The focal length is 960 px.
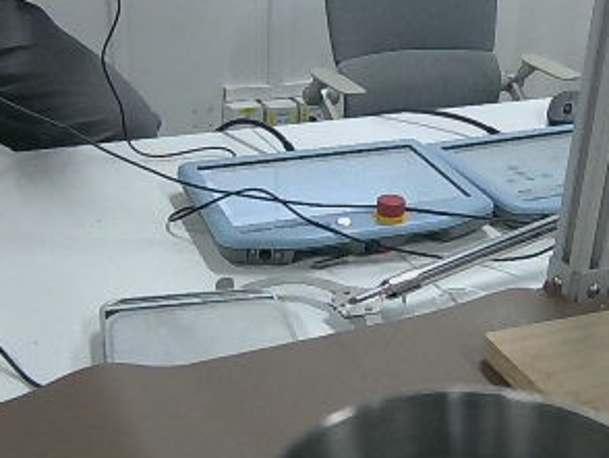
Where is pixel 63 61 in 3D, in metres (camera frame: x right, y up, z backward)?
(-0.323, 0.225, -1.322)

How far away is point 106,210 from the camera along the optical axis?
103.6cm

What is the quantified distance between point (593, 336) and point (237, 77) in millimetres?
2100

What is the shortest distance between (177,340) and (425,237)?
1.041ft

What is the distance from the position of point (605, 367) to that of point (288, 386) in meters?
0.185

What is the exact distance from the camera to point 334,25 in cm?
211.2

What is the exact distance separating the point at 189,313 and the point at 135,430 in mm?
270

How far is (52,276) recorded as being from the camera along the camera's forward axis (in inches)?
35.26

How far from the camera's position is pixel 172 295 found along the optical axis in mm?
816

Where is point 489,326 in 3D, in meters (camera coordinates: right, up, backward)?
(0.121, -0.063, -0.621)

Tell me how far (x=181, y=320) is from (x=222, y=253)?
17.3cm

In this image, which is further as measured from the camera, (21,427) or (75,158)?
(75,158)

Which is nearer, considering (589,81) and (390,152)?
(589,81)

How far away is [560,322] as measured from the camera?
59.8 cm

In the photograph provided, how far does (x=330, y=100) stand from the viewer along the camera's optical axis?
2007 mm

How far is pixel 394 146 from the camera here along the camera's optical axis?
1145 millimetres

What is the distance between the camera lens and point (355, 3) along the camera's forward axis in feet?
6.897

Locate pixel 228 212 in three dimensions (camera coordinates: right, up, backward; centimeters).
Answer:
(-7.4, 1.6, -96.4)

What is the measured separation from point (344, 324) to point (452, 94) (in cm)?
144.6

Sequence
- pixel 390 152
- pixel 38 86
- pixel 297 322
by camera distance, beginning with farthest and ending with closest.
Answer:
pixel 38 86
pixel 390 152
pixel 297 322

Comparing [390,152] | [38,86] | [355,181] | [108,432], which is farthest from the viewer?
[38,86]

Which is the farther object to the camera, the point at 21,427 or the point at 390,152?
the point at 390,152

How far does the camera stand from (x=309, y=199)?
0.994 metres
